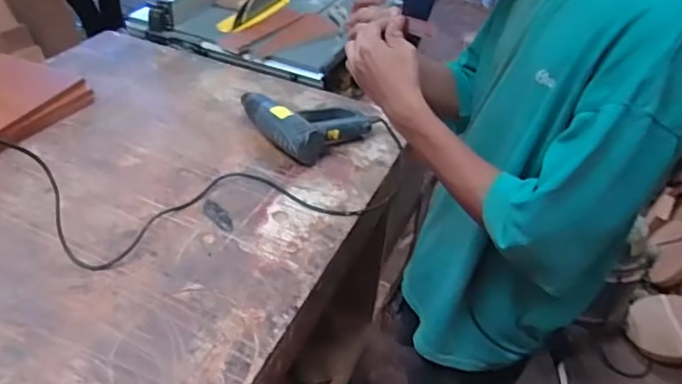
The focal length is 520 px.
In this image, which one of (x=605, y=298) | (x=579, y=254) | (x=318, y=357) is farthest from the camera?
(x=605, y=298)

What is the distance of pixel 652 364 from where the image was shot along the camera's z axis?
1.841m

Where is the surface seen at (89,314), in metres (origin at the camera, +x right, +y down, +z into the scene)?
(-0.379, 0.183, 0.756)

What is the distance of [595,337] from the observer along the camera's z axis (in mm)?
1725

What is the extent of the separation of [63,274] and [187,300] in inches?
8.38

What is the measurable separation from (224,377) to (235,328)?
0.248ft

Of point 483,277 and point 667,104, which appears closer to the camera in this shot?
point 667,104

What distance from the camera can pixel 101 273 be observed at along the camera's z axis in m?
0.812

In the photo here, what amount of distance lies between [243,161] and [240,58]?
1.475 ft

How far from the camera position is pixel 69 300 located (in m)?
0.767

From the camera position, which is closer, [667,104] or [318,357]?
[667,104]

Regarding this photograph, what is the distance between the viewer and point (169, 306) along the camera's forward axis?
0.778 meters

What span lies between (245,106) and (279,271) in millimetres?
441

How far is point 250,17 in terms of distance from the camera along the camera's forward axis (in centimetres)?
150.9

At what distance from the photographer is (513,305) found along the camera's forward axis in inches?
30.44

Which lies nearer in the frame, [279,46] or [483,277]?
[483,277]

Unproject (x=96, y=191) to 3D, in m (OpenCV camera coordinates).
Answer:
(-0.468, -0.002, 0.952)

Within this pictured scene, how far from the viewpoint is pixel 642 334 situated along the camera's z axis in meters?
1.880

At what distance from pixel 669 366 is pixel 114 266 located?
175.9 cm

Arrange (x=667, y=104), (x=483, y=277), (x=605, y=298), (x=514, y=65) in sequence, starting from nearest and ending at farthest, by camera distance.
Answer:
(x=667, y=104), (x=514, y=65), (x=483, y=277), (x=605, y=298)

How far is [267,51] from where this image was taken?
1.400 m

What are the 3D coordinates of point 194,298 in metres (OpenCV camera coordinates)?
(-0.228, 0.163, 0.794)

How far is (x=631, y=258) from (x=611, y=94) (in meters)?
1.331
